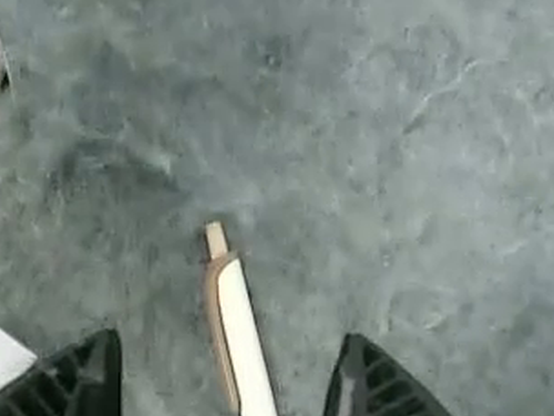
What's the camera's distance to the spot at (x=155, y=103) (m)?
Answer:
0.270
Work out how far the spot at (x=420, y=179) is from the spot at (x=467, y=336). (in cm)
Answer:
5.2
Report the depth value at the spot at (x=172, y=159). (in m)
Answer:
0.266
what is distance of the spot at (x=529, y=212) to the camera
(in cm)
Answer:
27.9
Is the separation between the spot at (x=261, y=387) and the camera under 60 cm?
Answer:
yes
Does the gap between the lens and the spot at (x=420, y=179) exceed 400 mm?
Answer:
no
